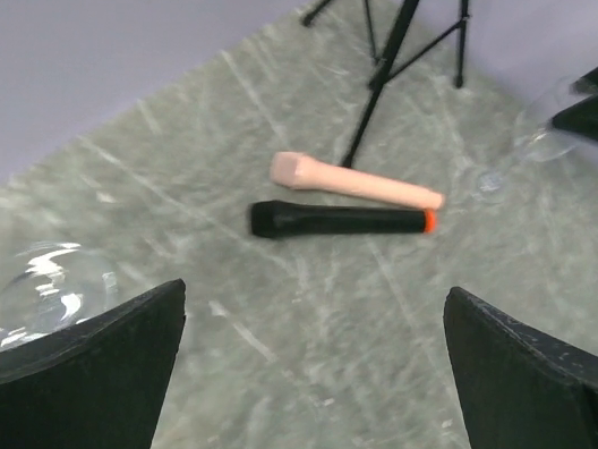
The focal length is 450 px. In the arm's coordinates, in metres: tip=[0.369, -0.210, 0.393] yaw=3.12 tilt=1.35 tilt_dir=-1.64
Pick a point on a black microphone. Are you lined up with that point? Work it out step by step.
Black microphone: at (276, 219)
Where the gripper would land if lowered straight down: (259, 411)
Gap right in the image ≈ 0.001 m
Gap up in the image ≈ 0.206 m
Image right, in the arm's axes = (cos(yaw), sin(yaw)) = (cos(3.12), sin(3.12)) = (-1.000, 0.022)
Image up, in the arm's axes = (-sin(yaw), cos(yaw)) = (-0.022, -1.000)
Move = gap right * image right + gap up * image up = 0.001 * (-1.000, 0.022) + 0.206 * (-0.022, -1.000) = (-0.006, -0.206) m
Target = tip + move = (0.369, -0.210) + (-0.006, -0.206) = (0.363, -0.416) m
Length of the move = sqrt((-0.006)^2 + (-0.206)^2) = 0.206 m
Lined up (within 0.02 m)? 0.206 >= 0.02, so no
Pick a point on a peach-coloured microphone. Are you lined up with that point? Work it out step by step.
Peach-coloured microphone: at (293, 170)
Where the gripper would land if lowered straight down: (259, 411)
Gap right in the image ≈ 0.017 m
Gap up in the image ≈ 0.277 m
Image right, in the arm's axes = (cos(yaw), sin(yaw)) = (cos(3.12), sin(3.12)) = (-1.000, 0.022)
Image up, in the arm's axes = (-sin(yaw), cos(yaw)) = (-0.022, -1.000)
Move = gap right * image right + gap up * image up = 0.017 * (-1.000, 0.022) + 0.277 * (-0.022, -1.000) = (-0.023, -0.277) m
Target = tip + move = (0.369, -0.210) + (-0.023, -0.277) = (0.346, -0.487) m
Length of the move = sqrt((-0.023)^2 + (-0.277)^2) = 0.278 m
Lined up (within 0.02 m)? 0.278 >= 0.02, so no
